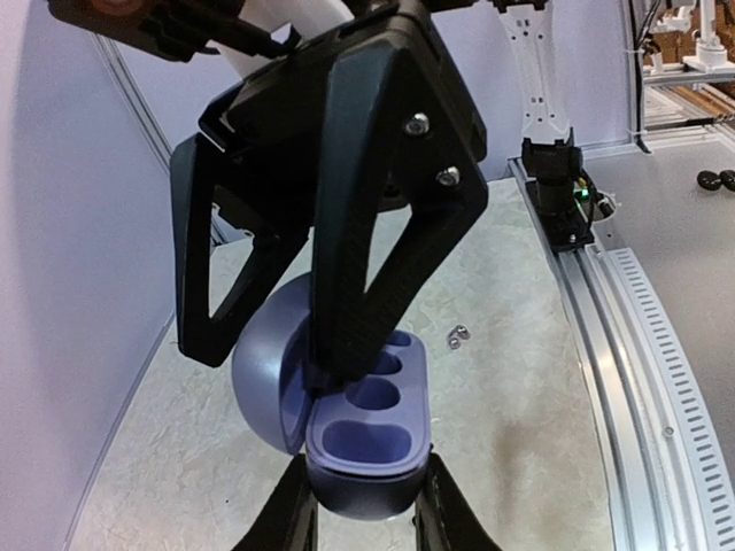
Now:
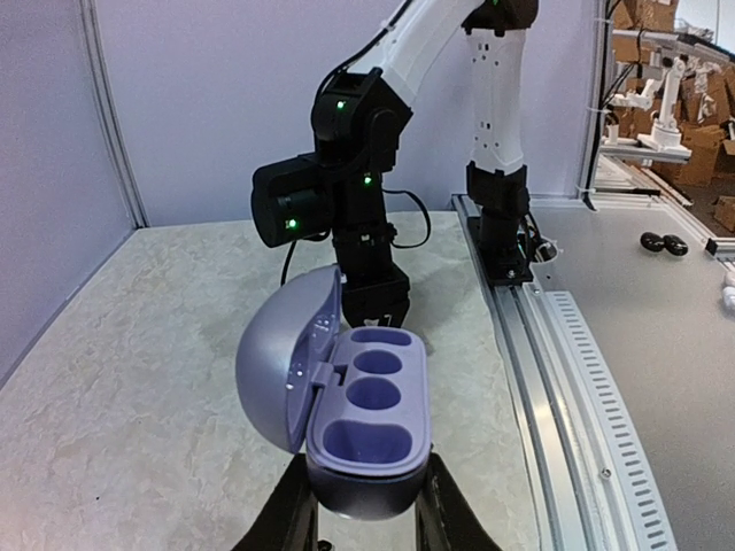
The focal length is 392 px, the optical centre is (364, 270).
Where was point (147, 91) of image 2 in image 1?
[194, 120]
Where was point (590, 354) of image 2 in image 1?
[654, 311]
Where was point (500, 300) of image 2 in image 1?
[564, 265]
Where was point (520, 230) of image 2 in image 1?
[577, 188]
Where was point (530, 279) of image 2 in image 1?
[591, 241]
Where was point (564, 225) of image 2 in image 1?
[620, 175]
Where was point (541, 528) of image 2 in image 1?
[610, 486]
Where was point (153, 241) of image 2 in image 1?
[234, 257]
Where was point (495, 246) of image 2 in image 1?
[554, 211]
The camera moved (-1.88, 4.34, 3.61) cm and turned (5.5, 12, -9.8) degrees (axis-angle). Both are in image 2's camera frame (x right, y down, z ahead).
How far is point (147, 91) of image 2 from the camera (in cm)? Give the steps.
Same point in image 1: (194, 120)
Lens distortion: too large to triangulate
Depth ≈ 68.3 cm
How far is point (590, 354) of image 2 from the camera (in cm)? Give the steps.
Same point in image 1: (654, 311)
Lens distortion: too large to triangulate
Depth ≈ 40.5 cm
